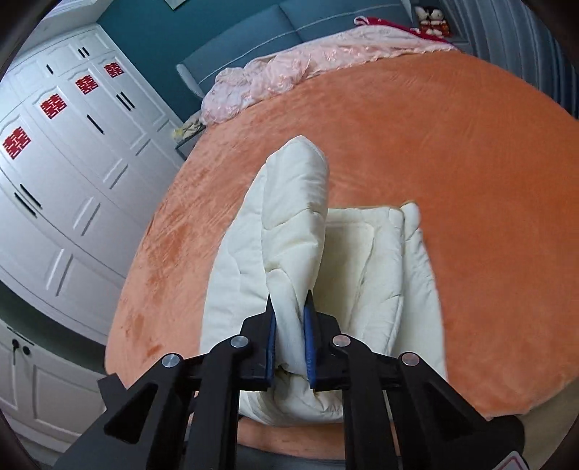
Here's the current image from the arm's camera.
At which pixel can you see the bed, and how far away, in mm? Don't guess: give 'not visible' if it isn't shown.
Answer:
<452, 162>, 311 mm
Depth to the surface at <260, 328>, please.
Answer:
About 91 mm.
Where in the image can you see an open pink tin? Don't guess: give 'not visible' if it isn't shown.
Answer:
not visible
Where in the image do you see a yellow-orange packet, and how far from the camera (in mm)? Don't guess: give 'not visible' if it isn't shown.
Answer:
not visible
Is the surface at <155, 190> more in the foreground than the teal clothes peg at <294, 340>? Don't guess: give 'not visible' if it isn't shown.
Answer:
not visible
